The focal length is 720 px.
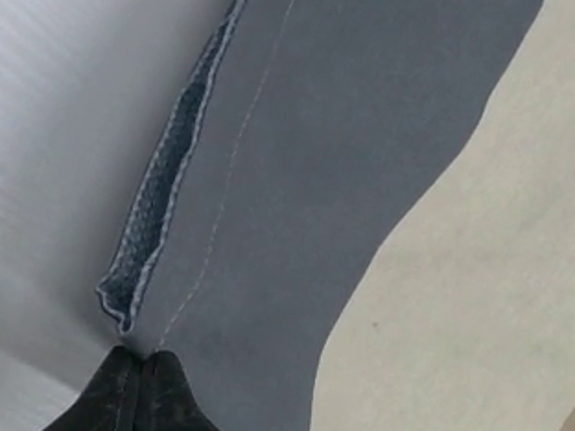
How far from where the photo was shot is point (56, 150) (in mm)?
188

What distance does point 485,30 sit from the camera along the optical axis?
0.839ft

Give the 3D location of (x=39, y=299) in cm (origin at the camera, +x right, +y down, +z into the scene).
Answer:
(-6.5, 2.2, 18.3)

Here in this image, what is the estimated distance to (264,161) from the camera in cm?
21.2

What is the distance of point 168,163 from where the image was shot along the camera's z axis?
199 millimetres

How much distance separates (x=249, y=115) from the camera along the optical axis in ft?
0.692

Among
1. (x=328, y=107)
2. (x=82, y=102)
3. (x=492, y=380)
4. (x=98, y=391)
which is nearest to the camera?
(x=98, y=391)

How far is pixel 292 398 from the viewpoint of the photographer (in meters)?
0.223

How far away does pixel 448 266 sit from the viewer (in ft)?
0.851

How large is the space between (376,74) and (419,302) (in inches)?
3.07

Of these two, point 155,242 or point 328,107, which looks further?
point 328,107

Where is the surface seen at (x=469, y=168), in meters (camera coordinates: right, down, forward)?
(0.060, -0.015, 0.259)

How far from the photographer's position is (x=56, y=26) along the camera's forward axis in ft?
0.625

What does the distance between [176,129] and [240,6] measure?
4.1cm

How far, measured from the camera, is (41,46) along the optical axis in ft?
0.616

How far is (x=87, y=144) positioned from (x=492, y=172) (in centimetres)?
14.4

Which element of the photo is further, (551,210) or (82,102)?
(551,210)

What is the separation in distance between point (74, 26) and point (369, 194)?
102 mm

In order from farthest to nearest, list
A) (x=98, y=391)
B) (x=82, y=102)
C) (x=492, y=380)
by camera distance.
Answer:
1. (x=492, y=380)
2. (x=82, y=102)
3. (x=98, y=391)

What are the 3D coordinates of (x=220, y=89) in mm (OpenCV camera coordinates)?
(-19, -35, 207)

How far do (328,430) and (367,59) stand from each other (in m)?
0.116

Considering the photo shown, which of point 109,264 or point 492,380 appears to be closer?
point 109,264

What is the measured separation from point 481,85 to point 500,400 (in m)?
0.113
